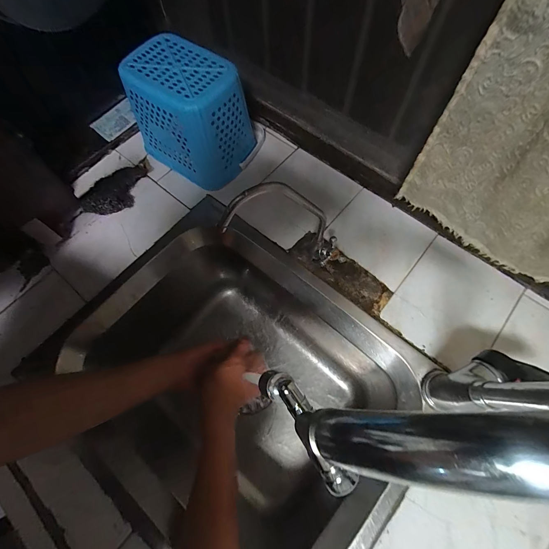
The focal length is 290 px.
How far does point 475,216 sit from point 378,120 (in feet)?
0.821

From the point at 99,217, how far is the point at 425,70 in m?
0.574

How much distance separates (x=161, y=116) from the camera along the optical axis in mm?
449

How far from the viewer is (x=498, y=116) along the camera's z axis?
0.953 ft

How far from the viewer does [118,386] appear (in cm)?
37.1

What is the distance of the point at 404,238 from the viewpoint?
1.615ft

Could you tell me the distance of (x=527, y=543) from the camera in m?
0.329

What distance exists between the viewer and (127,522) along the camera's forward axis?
352 millimetres

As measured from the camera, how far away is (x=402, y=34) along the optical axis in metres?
0.417

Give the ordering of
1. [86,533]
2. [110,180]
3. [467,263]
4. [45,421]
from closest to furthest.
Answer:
1. [45,421]
2. [86,533]
3. [467,263]
4. [110,180]

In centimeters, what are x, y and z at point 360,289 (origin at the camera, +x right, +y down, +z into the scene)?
(13.2, 2.3, 45.3)

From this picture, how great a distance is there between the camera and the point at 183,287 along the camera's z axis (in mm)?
579

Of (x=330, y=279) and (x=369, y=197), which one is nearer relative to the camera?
(x=330, y=279)

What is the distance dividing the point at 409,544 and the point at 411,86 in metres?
0.624

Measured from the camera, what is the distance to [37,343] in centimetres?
44.1

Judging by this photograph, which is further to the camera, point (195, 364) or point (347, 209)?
point (347, 209)

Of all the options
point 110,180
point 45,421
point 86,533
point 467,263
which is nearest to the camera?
point 45,421

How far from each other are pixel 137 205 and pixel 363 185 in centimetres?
41.1

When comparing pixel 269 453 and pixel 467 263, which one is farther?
pixel 269 453

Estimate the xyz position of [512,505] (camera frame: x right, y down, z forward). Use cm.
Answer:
(28.1, 27.3, 34.2)

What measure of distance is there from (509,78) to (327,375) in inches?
20.56

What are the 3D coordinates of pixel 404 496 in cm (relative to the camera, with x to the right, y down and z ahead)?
(15.8, 26.8, 35.0)

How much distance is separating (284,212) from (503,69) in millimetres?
306
